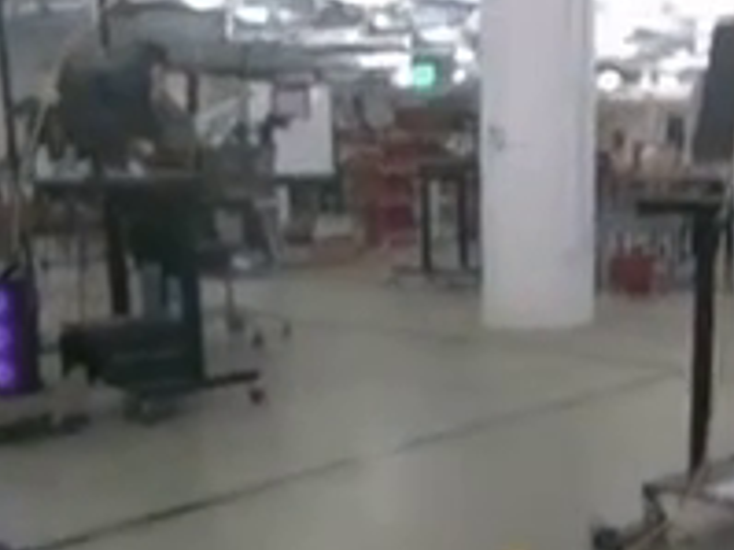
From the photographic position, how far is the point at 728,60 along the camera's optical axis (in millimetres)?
3389

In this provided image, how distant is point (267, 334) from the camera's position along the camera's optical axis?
227.86 inches

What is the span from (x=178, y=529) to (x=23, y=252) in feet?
5.10

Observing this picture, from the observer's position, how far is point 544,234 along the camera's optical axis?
19.143 feet

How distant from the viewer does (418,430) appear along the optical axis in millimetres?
4433

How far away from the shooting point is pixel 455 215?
20.682ft

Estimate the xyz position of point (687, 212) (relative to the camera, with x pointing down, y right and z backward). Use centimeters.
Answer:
(-17.2, 87.2, -319.8)

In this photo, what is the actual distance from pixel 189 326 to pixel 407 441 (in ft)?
3.21

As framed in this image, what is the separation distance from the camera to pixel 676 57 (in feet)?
18.78

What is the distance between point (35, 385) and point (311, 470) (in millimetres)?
1127

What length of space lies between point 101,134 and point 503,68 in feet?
6.47

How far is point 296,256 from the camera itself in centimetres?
615.5

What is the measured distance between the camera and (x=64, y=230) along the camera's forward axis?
4842 mm

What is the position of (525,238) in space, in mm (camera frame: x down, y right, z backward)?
(-176, 786, -5852)

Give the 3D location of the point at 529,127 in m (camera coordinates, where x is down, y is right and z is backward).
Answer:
(-0.694, 0.790, -5.783)

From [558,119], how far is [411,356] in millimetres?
1323

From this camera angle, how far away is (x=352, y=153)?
606.8cm
